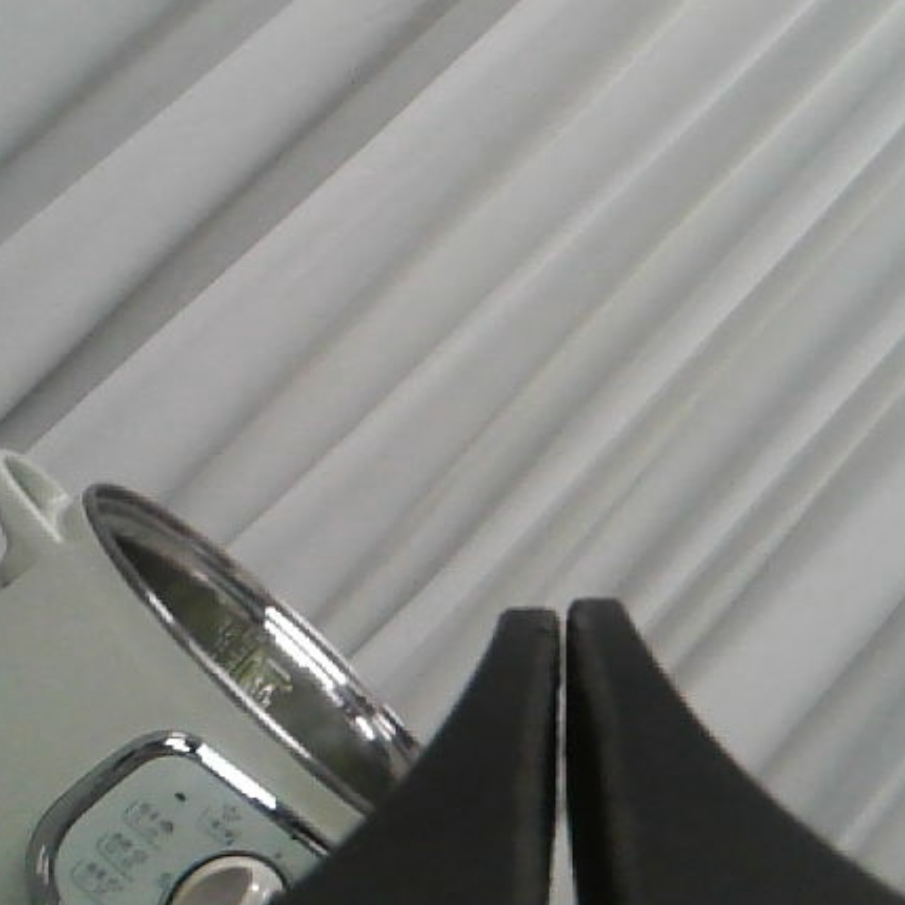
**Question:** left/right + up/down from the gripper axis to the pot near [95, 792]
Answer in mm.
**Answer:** Left 149 millimetres, then down 171 millimetres.

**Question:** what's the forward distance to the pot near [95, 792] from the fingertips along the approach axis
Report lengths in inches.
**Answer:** 6.9 inches.

